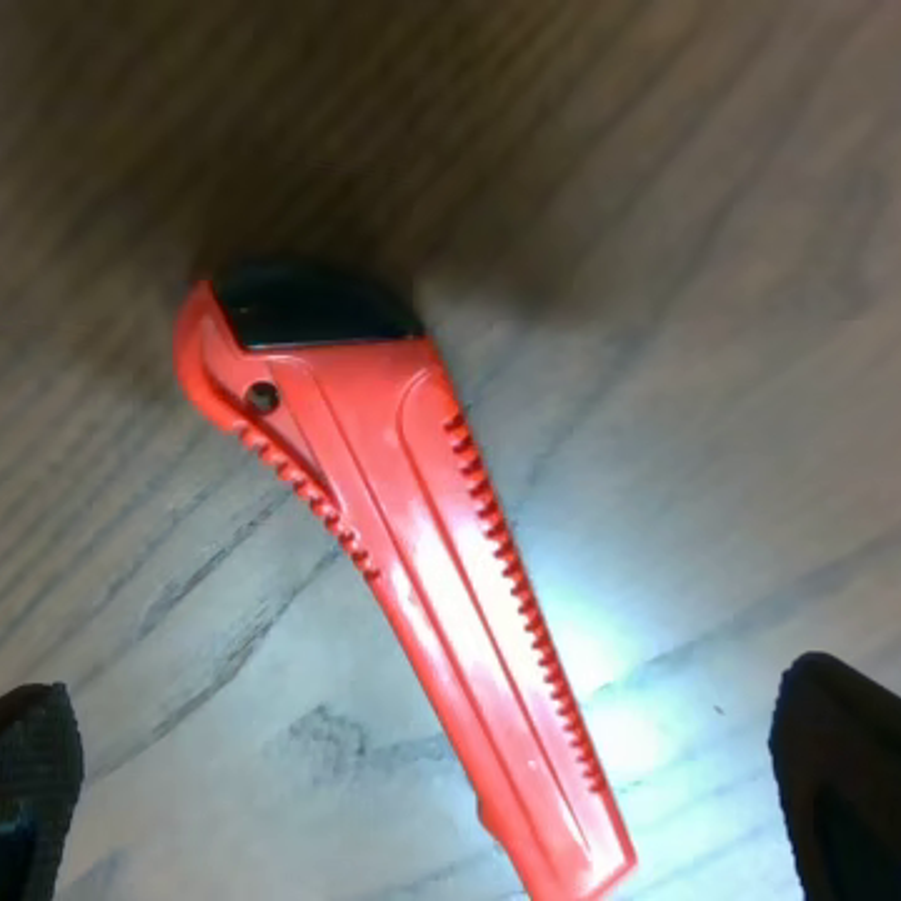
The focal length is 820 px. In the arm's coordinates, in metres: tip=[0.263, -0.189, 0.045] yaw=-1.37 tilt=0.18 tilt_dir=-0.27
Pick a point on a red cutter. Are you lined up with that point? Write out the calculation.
Red cutter: pixel (401, 541)
Going straight down, the gripper lands at: (385, 590)
Offset right in the image ≈ 0.003 m
Offset up in the image ≈ 0.009 m
Image right, in the arm's axes = (cos(yaw), sin(yaw)) = (cos(-1.37), sin(-1.37)) = (0.199, -0.980)
Image up, in the arm's axes = (-sin(yaw), cos(yaw)) = (0.980, 0.199)
Move = offset right × image right + offset up × image up = 0.003 × (0.199, -0.980) + 0.009 × (0.980, 0.199) = (0.009, -0.001) m
New position = tip + move = (0.263, -0.189) + (0.009, -0.001) = (0.272, -0.190) m
Length of the move = √(0.009² + (-0.001)²) = 0.009 m
Lined up (within 0.02 m)? 0.009 < 0.02, so yes
